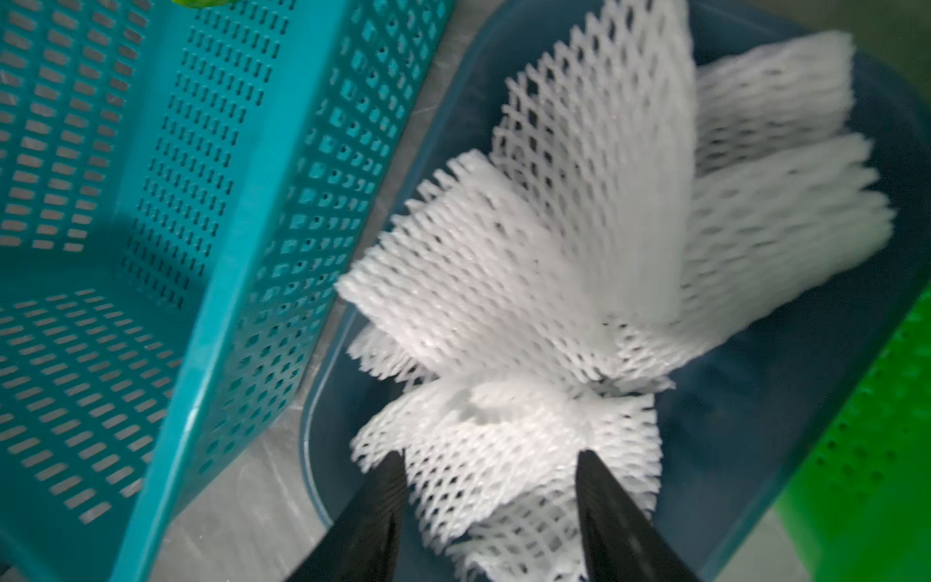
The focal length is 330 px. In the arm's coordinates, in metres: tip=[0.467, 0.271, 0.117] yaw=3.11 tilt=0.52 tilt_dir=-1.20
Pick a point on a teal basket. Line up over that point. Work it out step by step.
Teal basket: at (199, 134)
Spot straight below the gripper: (503, 417)
Error right in the picture: about -0.232 m
Error up in the picture: about 0.152 m
Picture right, in the arm's axes = (cos(yaw), sin(yaw)) = (cos(3.11), sin(3.11)) = (-1.000, 0.032)
Picture up, in the arm's axes = (-sin(yaw), cos(yaw)) = (-0.032, -1.000)
Move = error right * picture right + error up * picture up = -0.232 * (-1.000, 0.032) + 0.152 * (-0.032, -1.000) = (0.227, -0.159) m
Goal = tip + move = (0.467, 0.271) + (0.227, -0.159) = (0.694, 0.112) m
Distance to move = sqrt(0.227^2 + (-0.159)^2) = 0.277 m
Lined up before moving (within 0.02 m)? 0.277 >= 0.02, so no
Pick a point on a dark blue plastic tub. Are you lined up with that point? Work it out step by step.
Dark blue plastic tub: at (754, 403)
Spot straight below the gripper: (503, 417)
Error right in the picture: about 0.095 m
Error up in the picture: about 0.009 m
Picture right, in the arm's axes = (cos(yaw), sin(yaw)) = (cos(3.11), sin(3.11)) = (-1.000, 0.032)
Picture up, in the arm's axes = (-sin(yaw), cos(yaw)) = (-0.032, -1.000)
Move = error right * picture right + error up * picture up = 0.095 * (-1.000, 0.032) + 0.009 * (-0.032, -1.000) = (-0.095, -0.006) m
Goal = tip + move = (0.467, 0.271) + (-0.095, -0.006) = (0.372, 0.265) m
Distance to move = sqrt((-0.095)^2 + (-0.006)^2) = 0.095 m
Lined up (within 0.02 m)? 0.095 >= 0.02, so no
